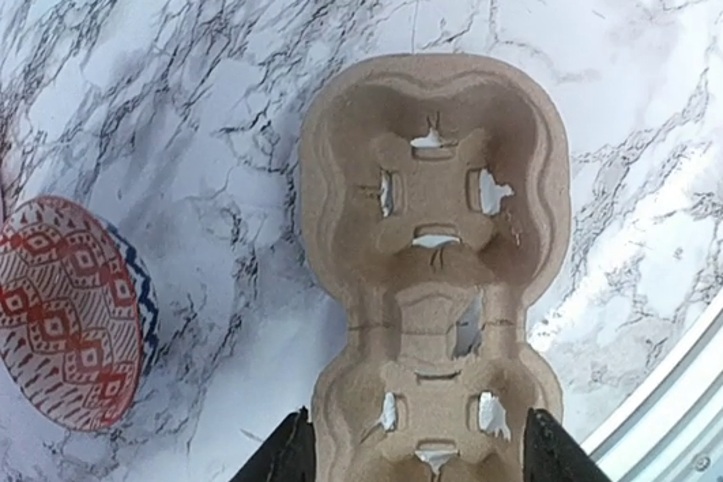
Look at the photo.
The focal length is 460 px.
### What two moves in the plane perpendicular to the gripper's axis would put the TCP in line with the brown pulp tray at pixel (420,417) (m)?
0.002 metres right, 0.101 metres down

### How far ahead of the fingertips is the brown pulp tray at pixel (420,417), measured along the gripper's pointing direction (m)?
0.084 metres

